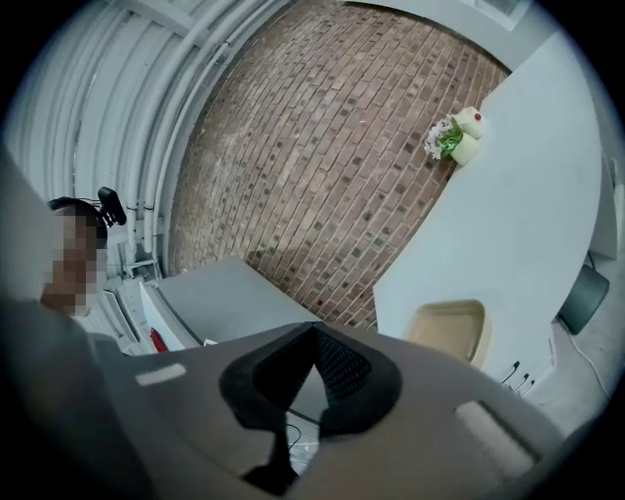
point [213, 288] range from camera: 542 mm
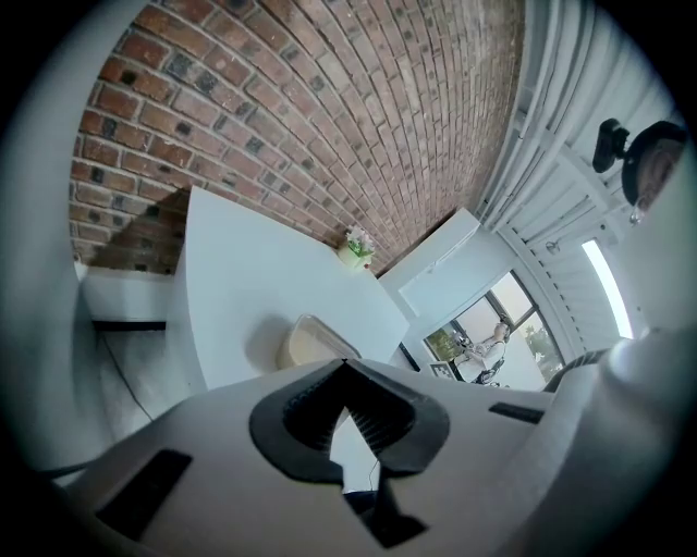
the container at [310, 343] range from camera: 283 mm
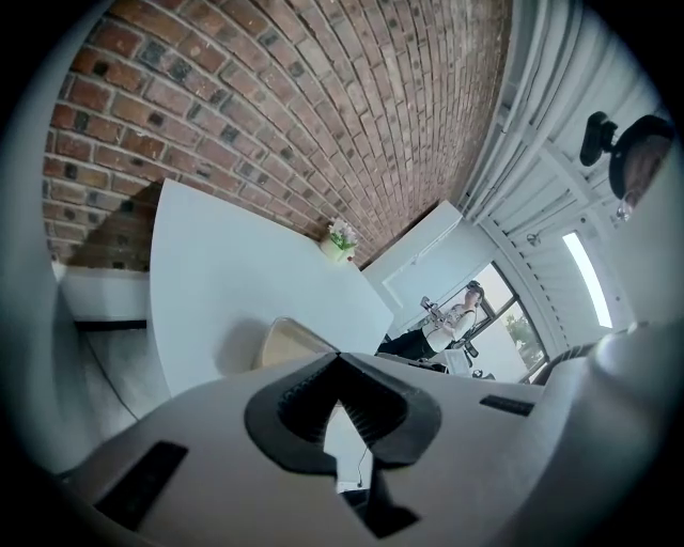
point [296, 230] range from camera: 703 mm
